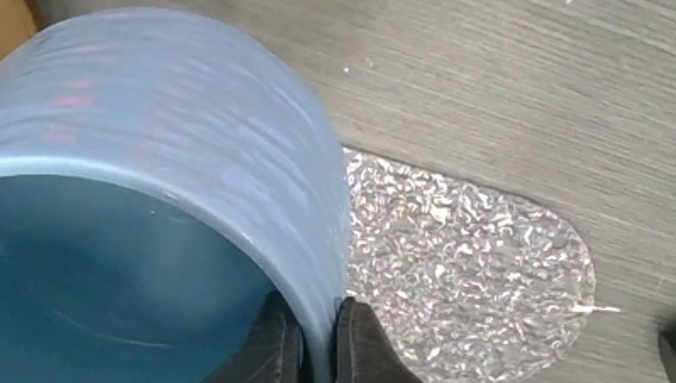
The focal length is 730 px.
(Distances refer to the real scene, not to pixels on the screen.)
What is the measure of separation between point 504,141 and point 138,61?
246 mm

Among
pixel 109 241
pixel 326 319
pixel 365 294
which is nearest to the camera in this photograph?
pixel 326 319

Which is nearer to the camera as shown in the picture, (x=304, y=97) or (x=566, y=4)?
(x=304, y=97)

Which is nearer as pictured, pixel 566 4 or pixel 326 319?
pixel 326 319

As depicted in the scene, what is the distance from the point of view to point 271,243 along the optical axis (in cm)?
11.9

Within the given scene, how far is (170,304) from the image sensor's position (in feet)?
0.601

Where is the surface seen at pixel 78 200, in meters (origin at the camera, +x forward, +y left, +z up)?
(0.176, 0.063, -0.002)

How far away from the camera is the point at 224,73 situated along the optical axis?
0.144 m

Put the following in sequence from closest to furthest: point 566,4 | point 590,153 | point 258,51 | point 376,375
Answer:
1. point 376,375
2. point 258,51
3. point 566,4
4. point 590,153

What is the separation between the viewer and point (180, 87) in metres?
0.133

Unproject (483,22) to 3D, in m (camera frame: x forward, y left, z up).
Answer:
(0.330, -0.065, 0.075)

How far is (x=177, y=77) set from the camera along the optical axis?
13.5 cm

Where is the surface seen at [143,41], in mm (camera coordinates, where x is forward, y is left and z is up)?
(143, 38, 29)

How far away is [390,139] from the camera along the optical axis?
1.153ft

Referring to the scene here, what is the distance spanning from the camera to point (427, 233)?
0.370 m

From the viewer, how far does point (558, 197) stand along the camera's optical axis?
1.200 feet

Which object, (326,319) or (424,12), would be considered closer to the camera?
(326,319)

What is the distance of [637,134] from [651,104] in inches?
0.61

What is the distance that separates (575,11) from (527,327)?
0.168 m

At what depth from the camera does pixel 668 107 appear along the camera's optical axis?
348mm

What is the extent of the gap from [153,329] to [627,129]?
0.259 m

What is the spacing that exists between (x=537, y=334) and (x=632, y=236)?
0.073 meters

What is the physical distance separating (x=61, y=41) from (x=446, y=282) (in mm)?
274
